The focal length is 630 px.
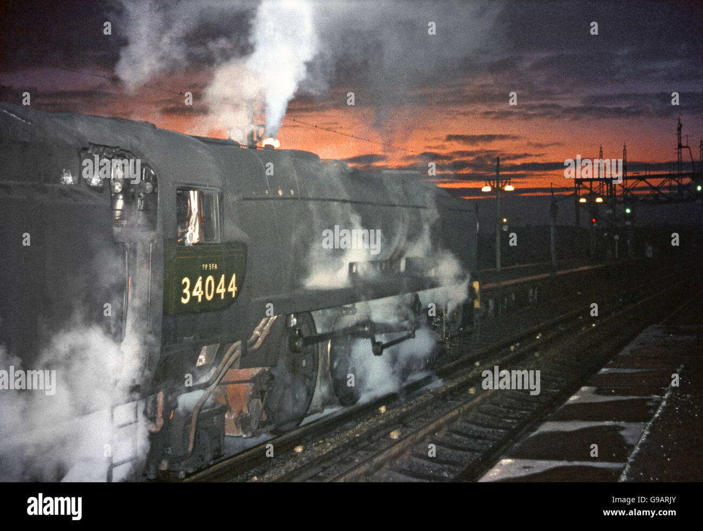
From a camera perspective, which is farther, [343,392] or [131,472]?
[343,392]

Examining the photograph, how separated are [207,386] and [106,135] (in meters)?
2.65

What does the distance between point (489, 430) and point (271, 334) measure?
351 cm

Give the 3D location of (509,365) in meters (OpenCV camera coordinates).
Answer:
(3.33, 2.10, 13.28)

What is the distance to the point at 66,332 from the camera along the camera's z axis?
5031mm

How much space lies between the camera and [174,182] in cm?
591

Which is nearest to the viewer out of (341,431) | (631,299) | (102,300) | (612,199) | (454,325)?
(102,300)

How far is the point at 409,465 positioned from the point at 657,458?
120 inches

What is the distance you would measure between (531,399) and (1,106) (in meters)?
8.85

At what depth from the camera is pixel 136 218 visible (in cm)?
557

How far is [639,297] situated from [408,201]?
22.0 metres

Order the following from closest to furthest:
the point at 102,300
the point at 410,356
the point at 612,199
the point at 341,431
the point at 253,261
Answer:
the point at 102,300 → the point at 253,261 → the point at 341,431 → the point at 410,356 → the point at 612,199

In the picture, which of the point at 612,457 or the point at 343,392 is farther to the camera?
the point at 343,392

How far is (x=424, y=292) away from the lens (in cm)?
1241

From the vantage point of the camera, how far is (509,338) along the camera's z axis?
16609 mm

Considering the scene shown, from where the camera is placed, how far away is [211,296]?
20.7 ft

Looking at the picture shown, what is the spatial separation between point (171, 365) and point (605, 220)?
165 feet

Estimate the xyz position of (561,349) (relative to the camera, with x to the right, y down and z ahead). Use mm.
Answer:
(4998, 2012, 15055)

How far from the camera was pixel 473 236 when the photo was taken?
15453mm

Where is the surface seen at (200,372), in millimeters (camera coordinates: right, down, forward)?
(-1555, 1100, 6516)

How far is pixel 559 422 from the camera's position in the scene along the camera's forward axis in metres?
9.27

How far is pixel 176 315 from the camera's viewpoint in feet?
19.3
